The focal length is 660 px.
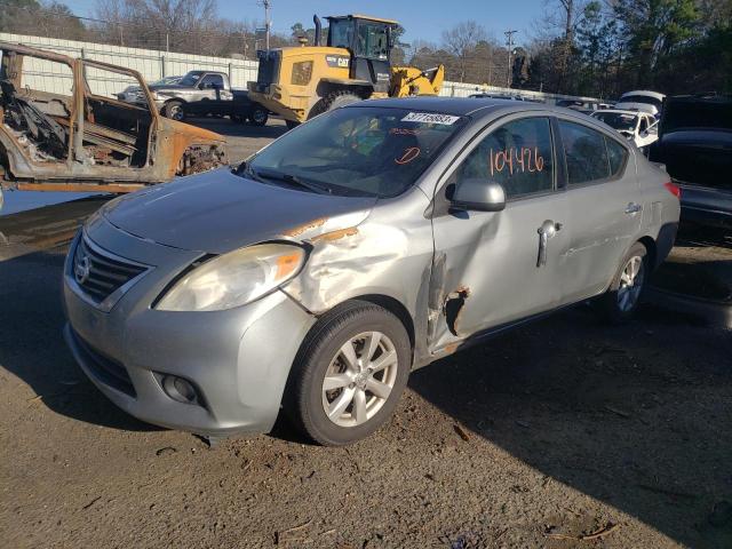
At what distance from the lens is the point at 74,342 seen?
3.37 m

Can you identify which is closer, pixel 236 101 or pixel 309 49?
pixel 309 49

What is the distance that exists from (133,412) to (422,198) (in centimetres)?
174

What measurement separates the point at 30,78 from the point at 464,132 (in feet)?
92.4

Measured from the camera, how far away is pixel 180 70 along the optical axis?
1303 inches

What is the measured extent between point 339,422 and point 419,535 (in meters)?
0.71

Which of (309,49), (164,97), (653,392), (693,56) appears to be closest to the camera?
(653,392)

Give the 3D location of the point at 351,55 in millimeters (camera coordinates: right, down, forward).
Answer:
(-416, -6378, 19297)

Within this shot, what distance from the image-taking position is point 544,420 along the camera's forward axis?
3.70 metres

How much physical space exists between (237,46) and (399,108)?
55108 mm

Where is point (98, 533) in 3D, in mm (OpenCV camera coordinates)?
(-1053, 1022, 2613)

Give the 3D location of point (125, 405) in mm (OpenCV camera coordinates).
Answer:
(-1073, 584, 2953)

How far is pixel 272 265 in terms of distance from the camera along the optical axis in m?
2.93

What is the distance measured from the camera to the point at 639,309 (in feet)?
18.7

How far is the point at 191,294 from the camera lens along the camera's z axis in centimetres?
284

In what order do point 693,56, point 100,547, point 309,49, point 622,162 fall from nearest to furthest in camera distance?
point 100,547
point 622,162
point 309,49
point 693,56

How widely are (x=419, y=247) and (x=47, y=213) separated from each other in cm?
654

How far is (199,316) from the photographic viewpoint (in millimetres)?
2791

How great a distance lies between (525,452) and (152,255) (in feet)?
6.75

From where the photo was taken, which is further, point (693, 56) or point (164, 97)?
point (693, 56)

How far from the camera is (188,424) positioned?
287 centimetres

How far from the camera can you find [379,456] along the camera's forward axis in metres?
3.26

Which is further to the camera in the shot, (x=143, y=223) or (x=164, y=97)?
(x=164, y=97)
